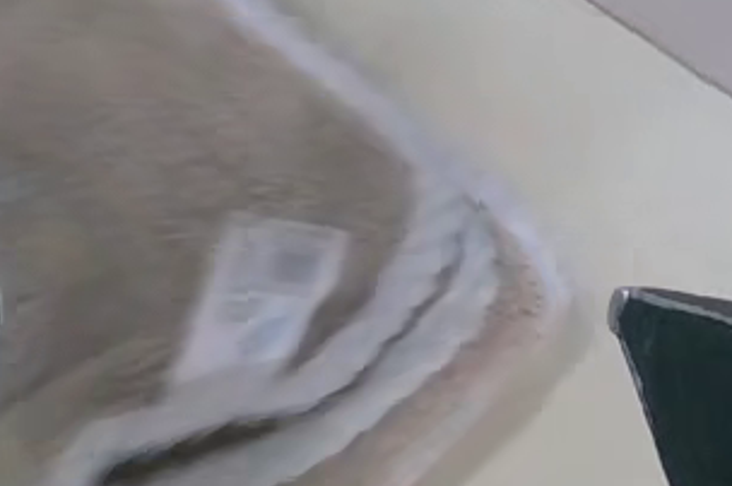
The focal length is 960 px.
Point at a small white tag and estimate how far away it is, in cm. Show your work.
Location: (273, 280)
Edge pixels: (240, 370), (291, 222)
Size in the image = sqrt((291 - 240)^2 + (370 - 222)^2) = 157 px
Physical size ≈ 3.7 cm
Depth = focal length * physical size / size in the image = 960 * 3.7 / 157 = 22.6 cm
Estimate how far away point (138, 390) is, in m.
0.206
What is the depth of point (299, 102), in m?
0.246
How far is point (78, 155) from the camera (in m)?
0.233
